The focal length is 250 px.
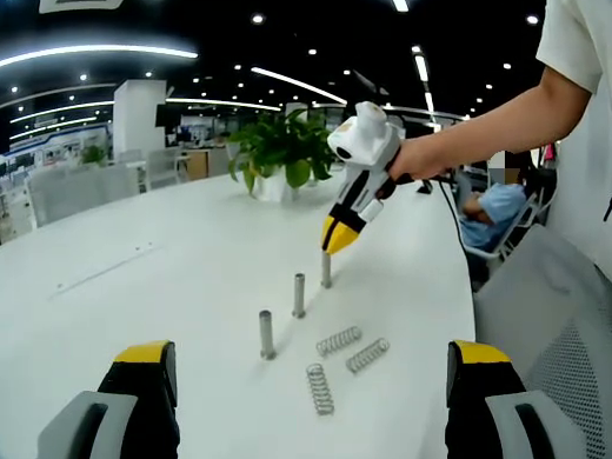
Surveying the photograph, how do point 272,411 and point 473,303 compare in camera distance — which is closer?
point 272,411

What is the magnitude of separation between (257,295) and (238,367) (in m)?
0.128

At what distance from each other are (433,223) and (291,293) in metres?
0.555

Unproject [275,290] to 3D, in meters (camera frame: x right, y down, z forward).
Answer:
(-0.043, 0.087, 0.352)

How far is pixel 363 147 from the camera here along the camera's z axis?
0.290m

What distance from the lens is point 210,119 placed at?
224.82 inches

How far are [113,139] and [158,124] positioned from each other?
90.82 inches

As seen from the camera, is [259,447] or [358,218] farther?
[358,218]

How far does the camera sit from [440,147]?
11.03 inches

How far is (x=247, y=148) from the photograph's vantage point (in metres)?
0.762

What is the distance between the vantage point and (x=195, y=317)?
28.0 cm

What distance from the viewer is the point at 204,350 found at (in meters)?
0.232

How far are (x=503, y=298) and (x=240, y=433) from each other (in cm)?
36.4

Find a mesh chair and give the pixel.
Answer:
[578,339]

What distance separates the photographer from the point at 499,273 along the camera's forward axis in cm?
30.0

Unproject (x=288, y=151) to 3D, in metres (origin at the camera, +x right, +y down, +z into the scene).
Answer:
(-0.049, -0.226, 0.695)

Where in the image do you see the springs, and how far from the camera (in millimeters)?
(339, 341), 257 millimeters

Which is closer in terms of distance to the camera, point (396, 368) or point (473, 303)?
point (396, 368)

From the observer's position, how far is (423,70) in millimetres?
3874
